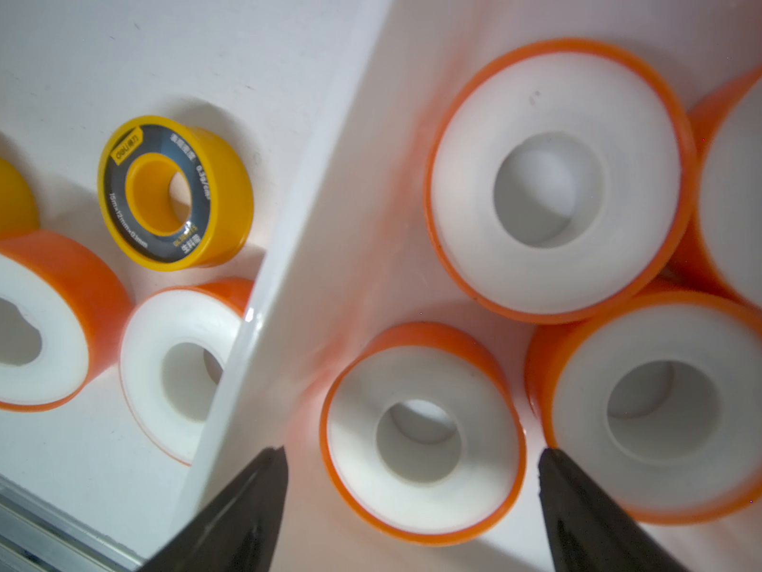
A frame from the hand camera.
Q: If the jaws kept going straight ahead, would they pass within 0.56 inches of the orange-rimmed roll at pixel column 423, row 445?
[A] No
[B] Yes
A: [A]
Q: How much further along its pointing direction must the tool tip go to reach the level of the orange-rimmed roll at pixel column 423, row 445?
[A] 1.1 inches
[B] 1.6 inches
[C] 3.3 inches
[D] 2.3 inches
A: [A]
